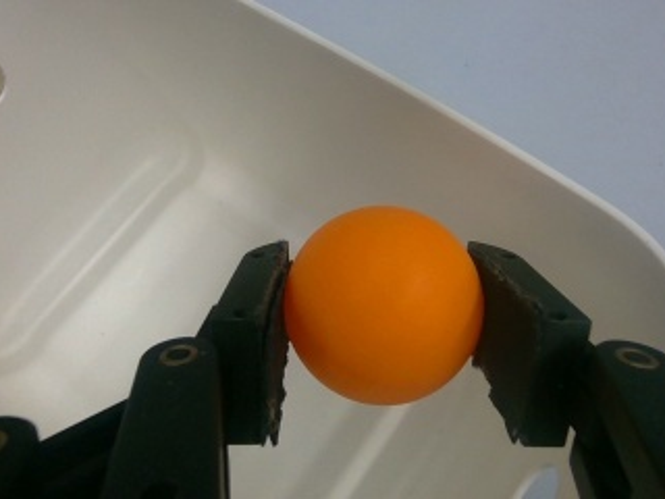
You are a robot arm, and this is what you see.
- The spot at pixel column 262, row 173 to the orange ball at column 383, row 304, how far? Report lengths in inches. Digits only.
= 7.2
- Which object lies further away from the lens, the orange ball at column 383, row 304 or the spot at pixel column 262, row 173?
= spot at pixel column 262, row 173
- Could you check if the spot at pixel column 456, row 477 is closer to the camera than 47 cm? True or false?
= true
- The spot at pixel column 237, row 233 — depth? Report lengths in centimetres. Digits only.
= 26.2
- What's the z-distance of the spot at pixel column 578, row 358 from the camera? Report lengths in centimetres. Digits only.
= 6.9
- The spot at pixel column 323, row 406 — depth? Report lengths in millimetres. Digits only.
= 232
